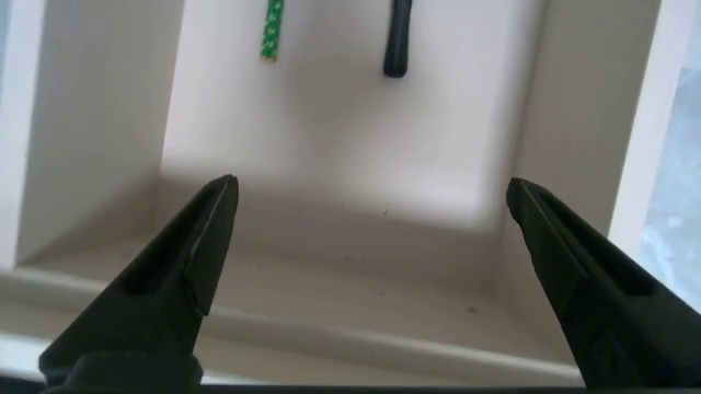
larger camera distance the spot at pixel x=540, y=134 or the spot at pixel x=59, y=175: the spot at pixel x=540, y=134
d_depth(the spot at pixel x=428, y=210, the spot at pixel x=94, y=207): 8.4 cm
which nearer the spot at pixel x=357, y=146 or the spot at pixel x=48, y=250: the spot at pixel x=48, y=250
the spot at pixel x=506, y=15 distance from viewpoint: 33.5 cm
